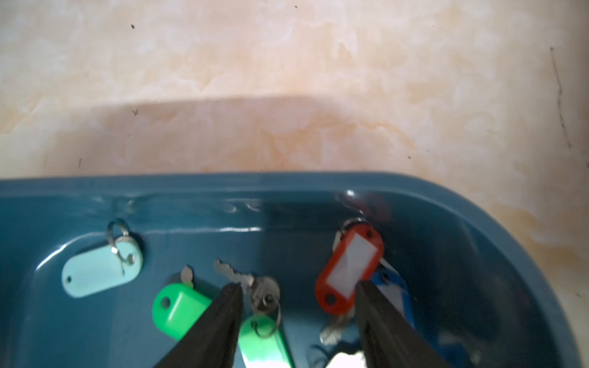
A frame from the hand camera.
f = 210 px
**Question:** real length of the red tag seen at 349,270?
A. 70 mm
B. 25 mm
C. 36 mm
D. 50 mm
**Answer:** D

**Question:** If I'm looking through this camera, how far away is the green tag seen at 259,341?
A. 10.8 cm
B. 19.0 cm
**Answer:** A

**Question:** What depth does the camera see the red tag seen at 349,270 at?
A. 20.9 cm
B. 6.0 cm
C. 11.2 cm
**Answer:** C

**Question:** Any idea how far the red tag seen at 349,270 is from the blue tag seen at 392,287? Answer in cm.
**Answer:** 2.3 cm

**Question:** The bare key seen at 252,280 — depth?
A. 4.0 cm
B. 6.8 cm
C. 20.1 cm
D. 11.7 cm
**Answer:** D

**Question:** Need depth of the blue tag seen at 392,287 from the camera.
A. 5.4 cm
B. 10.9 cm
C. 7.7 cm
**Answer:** B

